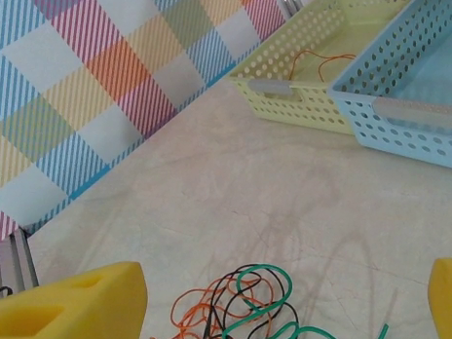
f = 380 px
(1) Is the blue basket seen at (406, 86) right of the gripper or left of it? Reply in plain English.
Solution: Confirmed: right.
(2) What's the along-axis gap between the gripper tips and the blue basket seen at (406, 86) in mm? Reply in plain English.
Solution: The blue basket seen at (406, 86) is 381 millimetres ahead.
